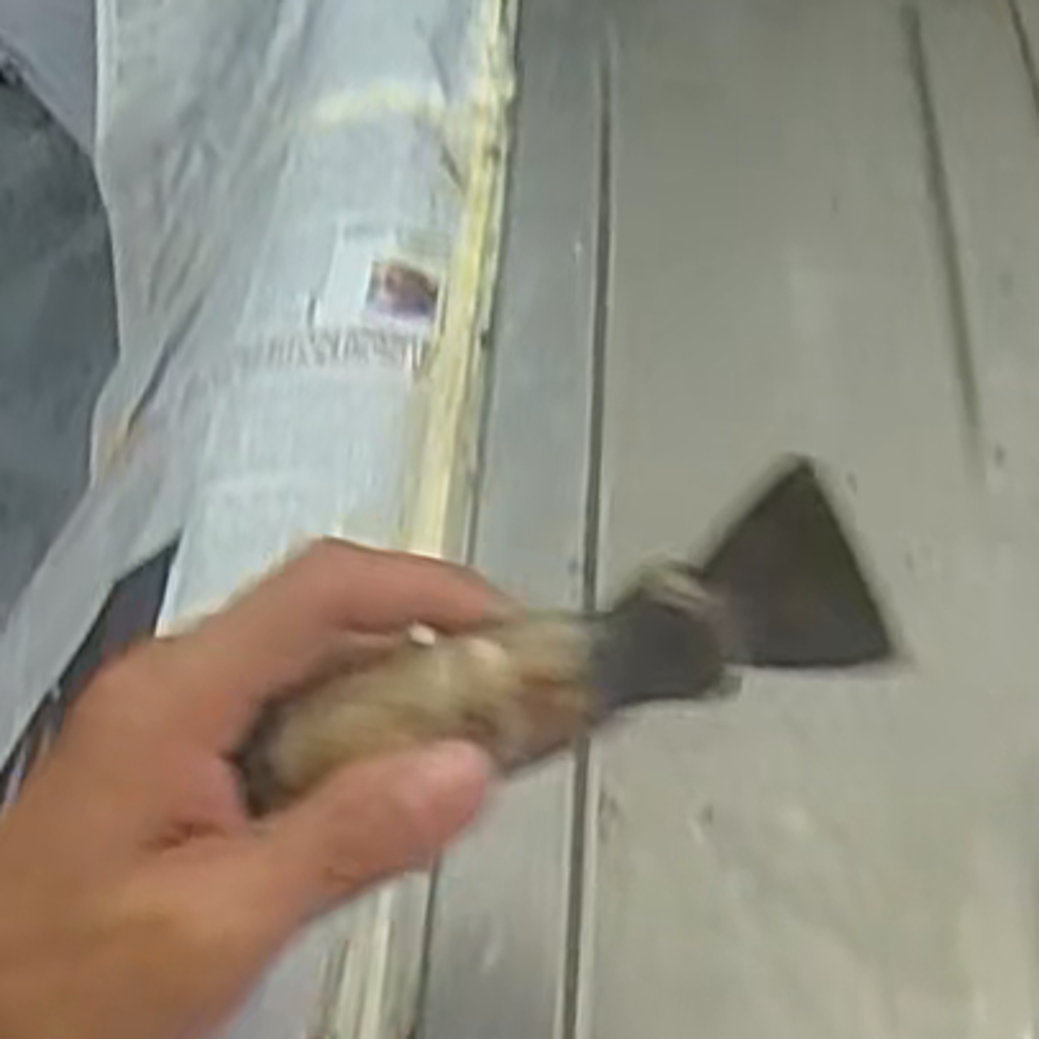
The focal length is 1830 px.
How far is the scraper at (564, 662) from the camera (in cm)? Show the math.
Opposite edges: (257, 817), (854, 549)
Physical size ~ 13.0 cm
Apparent size = sqrt((854 - 257)**2 + (817 - 549)**2) = 654 px
Distance from the camera = focal length * physical size / apparent size = 1830 * 13.0 / 654 = 36.4 cm
